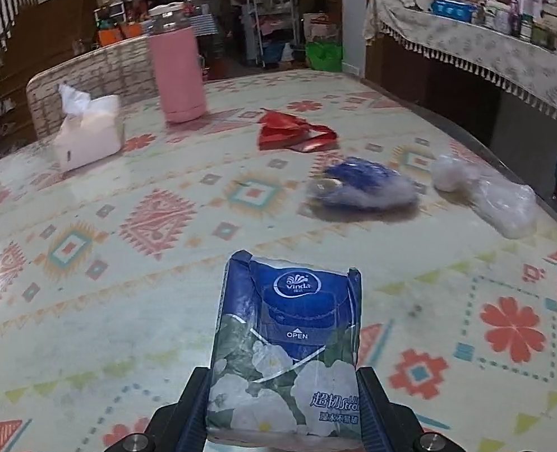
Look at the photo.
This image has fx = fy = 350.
If you stretched a string from point (229, 361) straight to point (284, 191), how long would it be? I need it in inches.

roughly 9.2in

Say the depth of point (253, 91). I need it in inches.

roughly 23.2in

How far does point (433, 386) lie from the point of view of this shot? I need it in inches.

roughly 6.5in

how far apart point (13, 350) and point (359, 7)
I need it in inches.

roughly 121.8in

What is the depth value of point (284, 191)? I need it in inches.

roughly 12.7in

Measure point (433, 386) to point (253, 91), straight line. I need it in inches.

roughly 21.9in

